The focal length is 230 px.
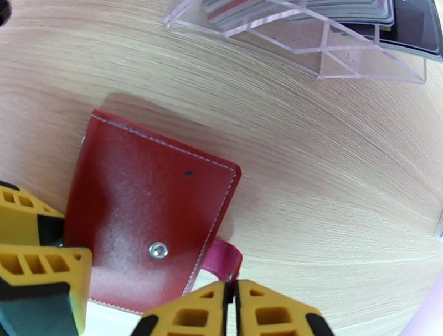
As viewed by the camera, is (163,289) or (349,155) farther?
(349,155)

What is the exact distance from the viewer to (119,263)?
4.02 inches

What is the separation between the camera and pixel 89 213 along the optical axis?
9.4cm

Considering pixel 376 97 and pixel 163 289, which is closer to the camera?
pixel 163 289

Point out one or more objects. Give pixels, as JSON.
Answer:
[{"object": "clear rack", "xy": [332, 55]}]

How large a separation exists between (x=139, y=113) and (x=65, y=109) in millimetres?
43

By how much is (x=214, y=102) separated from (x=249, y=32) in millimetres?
45

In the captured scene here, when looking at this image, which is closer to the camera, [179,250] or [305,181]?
[179,250]

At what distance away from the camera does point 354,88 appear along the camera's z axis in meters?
0.131

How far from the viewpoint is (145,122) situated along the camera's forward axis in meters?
0.107

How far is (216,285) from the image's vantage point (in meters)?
0.082

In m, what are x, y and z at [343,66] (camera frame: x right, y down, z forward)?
(0.074, -0.070, 0.125)

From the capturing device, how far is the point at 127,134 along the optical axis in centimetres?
9.1

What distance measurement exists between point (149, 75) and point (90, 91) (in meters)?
0.032

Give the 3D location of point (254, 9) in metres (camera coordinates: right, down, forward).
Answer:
(0.010, -0.064, 0.073)

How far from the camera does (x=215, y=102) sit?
113 millimetres

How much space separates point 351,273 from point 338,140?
0.392 feet

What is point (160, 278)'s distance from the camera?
0.110 meters
